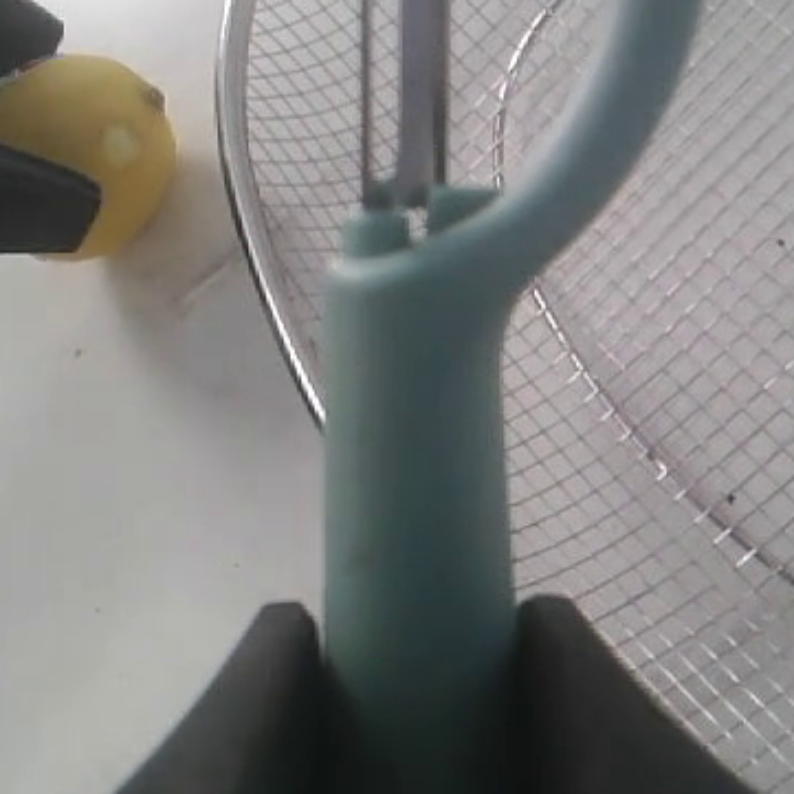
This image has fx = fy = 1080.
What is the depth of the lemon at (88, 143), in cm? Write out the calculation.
Real size: about 5.5 cm
Opposite edges: (33, 63), (144, 224)
Size in the image = sqrt((144 - 33)^2 + (224 - 63)^2) = 196 px
Depth = focal length * real size / size in the image = 1080 * 5.5 / 196 = 30.3 cm
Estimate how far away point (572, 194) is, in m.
0.103
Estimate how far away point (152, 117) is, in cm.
32.7
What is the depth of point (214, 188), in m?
0.343
